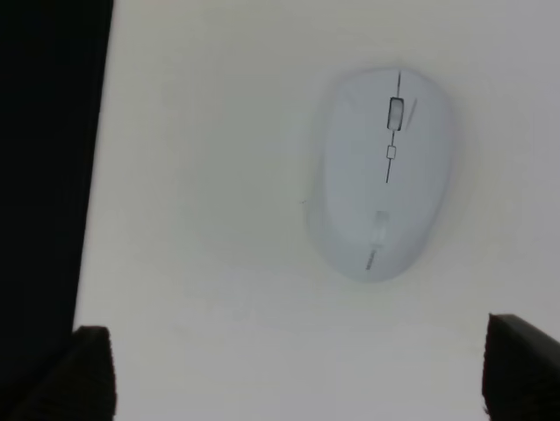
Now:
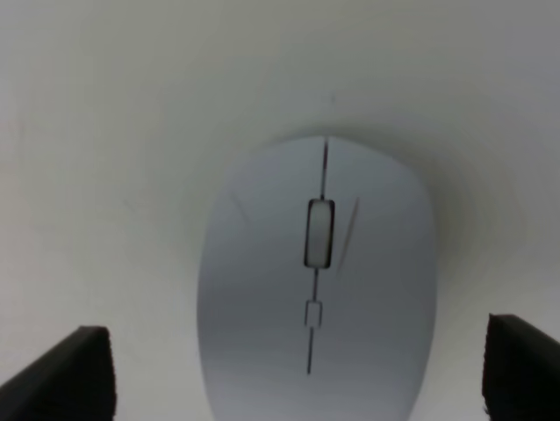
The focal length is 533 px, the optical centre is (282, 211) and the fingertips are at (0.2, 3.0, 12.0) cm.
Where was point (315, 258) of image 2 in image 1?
[393, 125]
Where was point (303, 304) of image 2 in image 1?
[385, 146]
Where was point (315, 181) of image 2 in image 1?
[393, 89]
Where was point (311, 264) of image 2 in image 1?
[390, 128]
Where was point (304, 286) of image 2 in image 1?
[386, 139]
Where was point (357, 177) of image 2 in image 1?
[415, 89]
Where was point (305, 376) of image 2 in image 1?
[383, 183]
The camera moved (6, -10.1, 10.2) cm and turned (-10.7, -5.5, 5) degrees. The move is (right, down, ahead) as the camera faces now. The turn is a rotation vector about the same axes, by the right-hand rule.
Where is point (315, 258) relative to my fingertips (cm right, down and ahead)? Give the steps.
Match in image 1: (393, 125)
Lens distortion: small
Without the rotation = (393, 125) rotated by (10.7, 5.5, -5) degrees = (442, 2)
Parallax in y = 2 - 258 = -256 px
Pixels from centre = 2 - 211 = -209 px
Depth = (focal length * move down - pixels from centre * move ahead) / parallax = (533 * (-10.1) - (-209) * 10.2) / (-256) = (-5383.3 - (-2131.8)) / (-256) = -3251.5 / (-256) = 12.7 cm
Right of the camera = (x - centre x) * depth / focal length = (315 - 282) * 12.7 / 533 = 0.8 cm
Down from the camera = (y - centre y) * depth / focal length = (258 - 211) * 12.7 / 533 = 1.1 cm
From the fingertips = (right, down, depth) - fingertips = (0.8, 1.1, 12.7) - (0.2, 3.0, 12.0) = (0.6, -1.9, 0.7) cm
Between the fingers? maybe
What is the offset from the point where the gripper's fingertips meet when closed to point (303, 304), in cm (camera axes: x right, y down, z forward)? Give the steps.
Match in image 1: (385, 146)
Lens distortion: small
Without the rotation = (385, 146) rotated by (10.7, 5.5, -5) degrees = (434, 27)
Parallax in y = 27 - 304 = -277 px
Pixels from centre = 27 - 211 = -184 px
Depth = (focal length * move down - pixels from centre * move ahead) / parallax = (533 * (-10.1) - (-184) * 10.2) / (-277) = (-5383.3 - (-1876.8)) / (-277) = -3506.5 / (-277) = 12.7 cm
Right of the camera = (x - centre x) * depth / focal length = (303 - 282) * 12.7 / 533 = 0.5 cm
Down from the camera = (y - centre y) * depth / focal length = (304 - 211) * 12.7 / 533 = 2.2 cm
From the fingertips = (right, down, depth) - fingertips = (0.5, 2.2, 12.7) - (0.2, 3.0, 12.0) = (0.3, -0.8, 0.7) cm
Between the fingers? maybe
